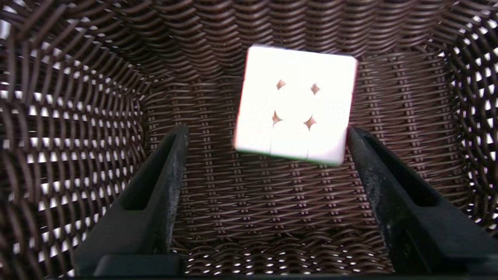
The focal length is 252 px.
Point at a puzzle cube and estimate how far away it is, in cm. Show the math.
Pixel: (295, 105)
Endpoints: (240, 96), (349, 112)
Size in pixels = √((349 - 240)² + (112 - 96)²) = 110 px
Physical size ≈ 6.2 cm
Depth = focal length · physical size / size in pixels = 252 · 6.2 / 110 = 14.2 cm
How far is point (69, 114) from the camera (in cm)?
14.4
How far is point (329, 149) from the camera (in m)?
0.139
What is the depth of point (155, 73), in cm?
19.3
